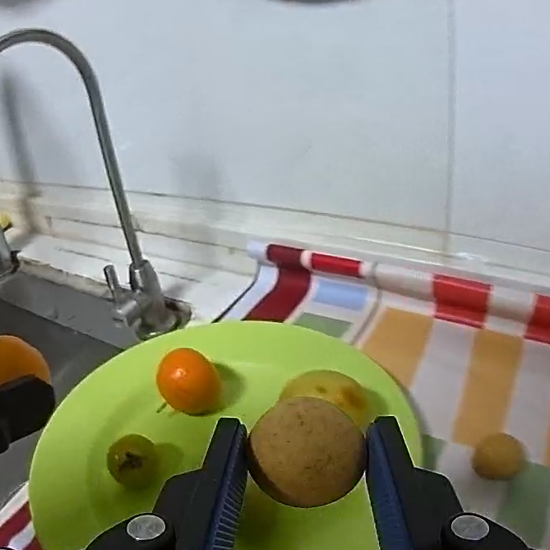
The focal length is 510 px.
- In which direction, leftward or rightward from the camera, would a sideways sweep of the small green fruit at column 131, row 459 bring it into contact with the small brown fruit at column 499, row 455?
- rightward
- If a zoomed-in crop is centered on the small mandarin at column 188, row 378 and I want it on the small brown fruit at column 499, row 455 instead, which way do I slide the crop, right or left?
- right
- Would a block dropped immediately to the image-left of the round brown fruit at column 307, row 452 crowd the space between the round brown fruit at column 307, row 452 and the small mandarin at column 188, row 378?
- yes
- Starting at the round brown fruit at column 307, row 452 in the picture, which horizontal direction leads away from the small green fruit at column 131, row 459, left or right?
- right
